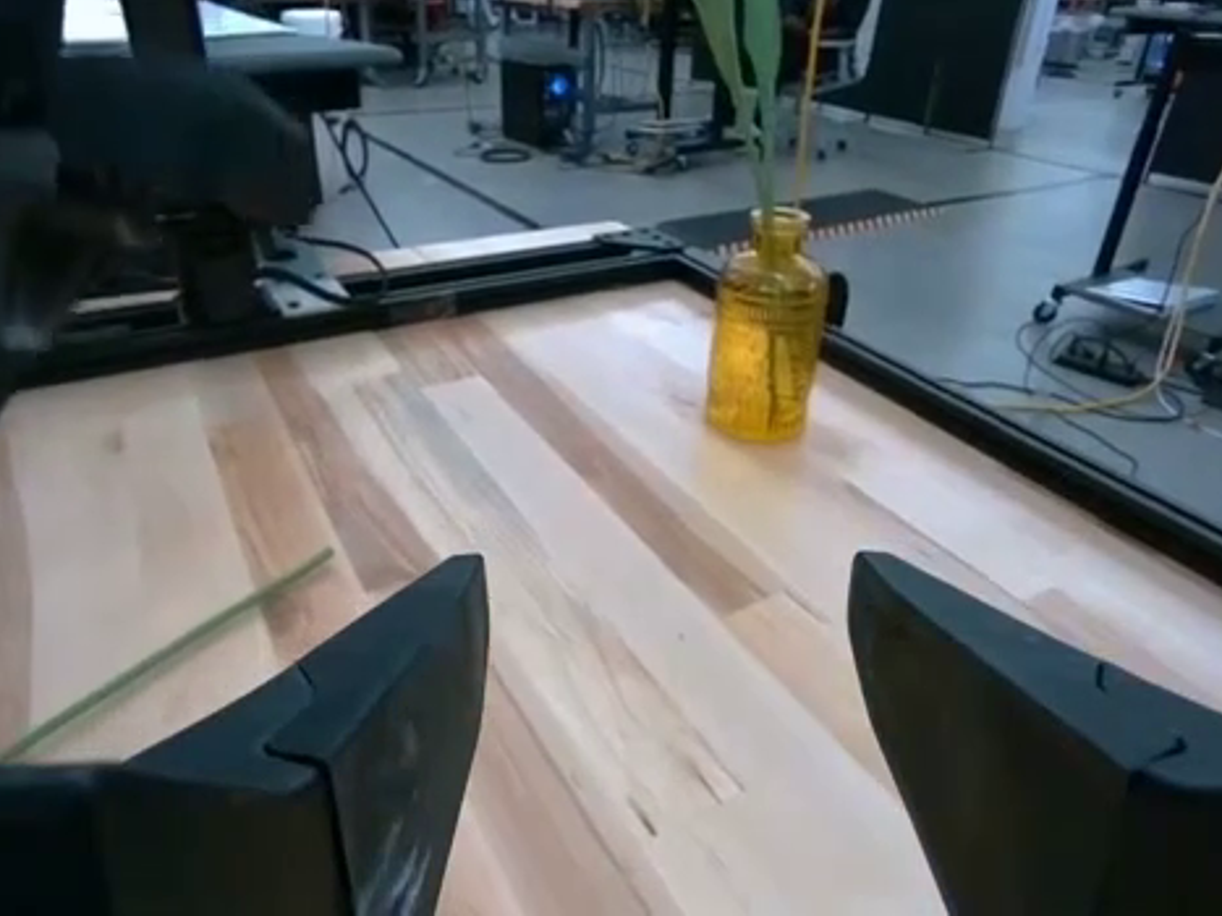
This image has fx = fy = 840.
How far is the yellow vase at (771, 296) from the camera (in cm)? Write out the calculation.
Actual size ≈ 13.6 cm
Edges: (757, 441), (781, 207)
Size in the image = √((781 − 757)² + (441 − 207)²) = 235 px
Distance from the camera = focal length × actual size / size in the image = 840 × 13.6 / 235 = 48.6 cm
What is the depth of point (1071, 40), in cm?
566.7
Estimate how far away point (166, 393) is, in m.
0.534
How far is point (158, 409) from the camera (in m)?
0.517
